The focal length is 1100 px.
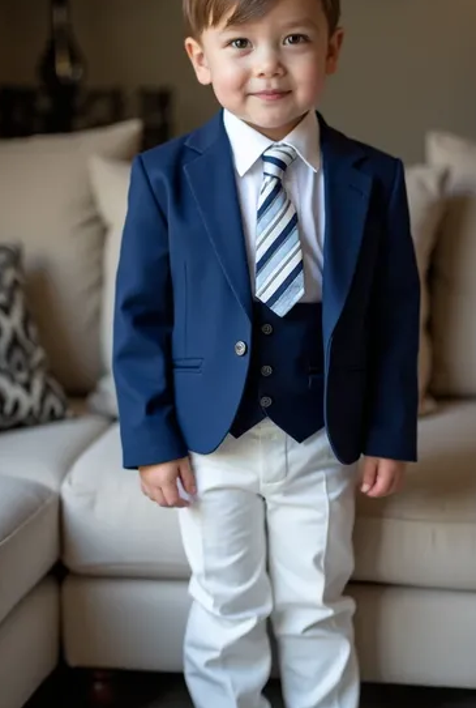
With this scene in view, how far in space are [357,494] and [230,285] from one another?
16.3 inches

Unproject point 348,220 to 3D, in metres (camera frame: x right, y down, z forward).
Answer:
(0.14, -0.17, 1.43)

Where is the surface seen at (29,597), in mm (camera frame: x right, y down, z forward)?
(-309, 361, 1637)

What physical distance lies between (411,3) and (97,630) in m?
2.26

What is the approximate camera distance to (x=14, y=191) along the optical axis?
7.02 feet

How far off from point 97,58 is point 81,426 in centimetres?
175

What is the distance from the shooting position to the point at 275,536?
5.00 ft

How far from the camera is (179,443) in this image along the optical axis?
57.9 inches

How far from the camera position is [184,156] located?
148 centimetres

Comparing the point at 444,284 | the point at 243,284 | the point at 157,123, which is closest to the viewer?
the point at 243,284

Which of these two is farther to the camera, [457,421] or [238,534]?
[457,421]

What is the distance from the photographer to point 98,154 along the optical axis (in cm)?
217

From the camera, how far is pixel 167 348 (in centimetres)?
149

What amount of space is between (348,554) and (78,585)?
442 millimetres

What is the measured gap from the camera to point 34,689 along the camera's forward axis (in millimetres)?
1677

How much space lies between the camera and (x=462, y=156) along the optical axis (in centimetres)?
209

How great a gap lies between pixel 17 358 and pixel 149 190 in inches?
22.2

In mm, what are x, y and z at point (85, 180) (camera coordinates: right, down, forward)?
(-297, -336, 2150)

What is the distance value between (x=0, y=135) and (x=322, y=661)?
207 centimetres

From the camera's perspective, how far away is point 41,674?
66.2 inches

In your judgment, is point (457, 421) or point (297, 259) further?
point (457, 421)

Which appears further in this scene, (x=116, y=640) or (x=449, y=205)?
(x=449, y=205)

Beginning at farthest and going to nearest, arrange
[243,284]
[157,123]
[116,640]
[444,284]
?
[157,123] > [444,284] > [116,640] > [243,284]
